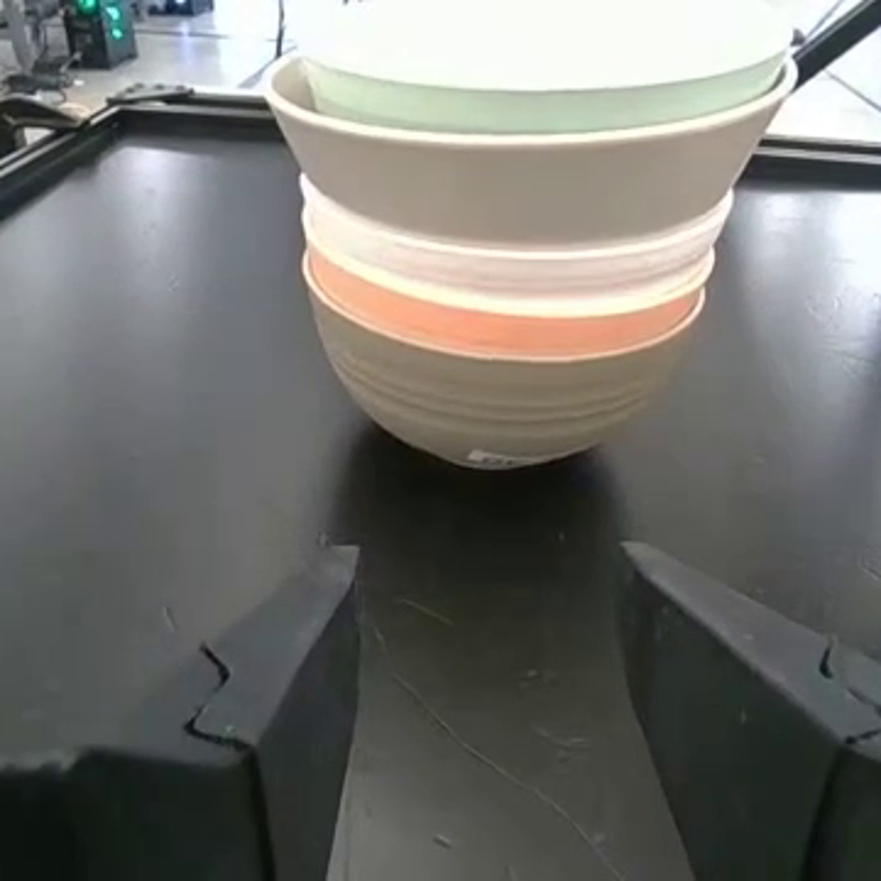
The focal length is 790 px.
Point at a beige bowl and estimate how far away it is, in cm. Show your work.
Location: (498, 414)
Endpoints: (333, 365), (653, 391)
Apparent span = sqrt((653 - 333)**2 + (391 - 365)**2) = 321 px
Physical span ~ 11.0 cm
Depth = focal length * physical span / apparent span = 790 * 11.0 / 321 = 27.1 cm
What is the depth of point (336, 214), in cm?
24.4
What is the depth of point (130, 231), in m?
0.519
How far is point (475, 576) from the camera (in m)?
0.278
